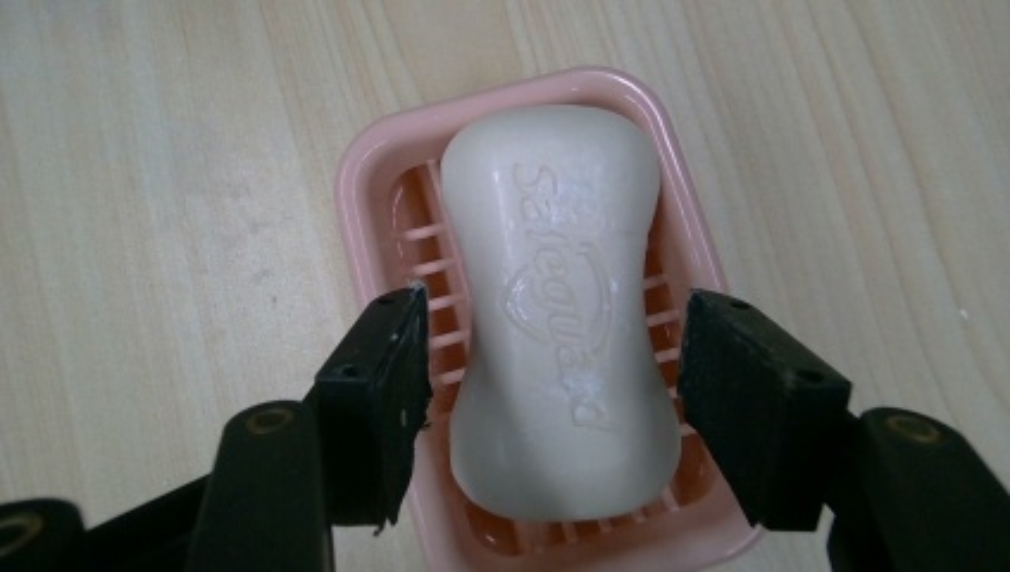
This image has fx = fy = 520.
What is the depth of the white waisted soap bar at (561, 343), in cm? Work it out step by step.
Actual size ≈ 9.0 cm
Endpoints: (553, 105), (567, 517)
Size in pixels = √((567 − 553)² + (517 − 105)²) = 412 px
Depth = focal length × actual size ÷ size in pixels = 520 × 9.0 ÷ 412 = 11.4 cm
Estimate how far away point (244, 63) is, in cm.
16.2
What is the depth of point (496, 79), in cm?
16.2
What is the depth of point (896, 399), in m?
0.15
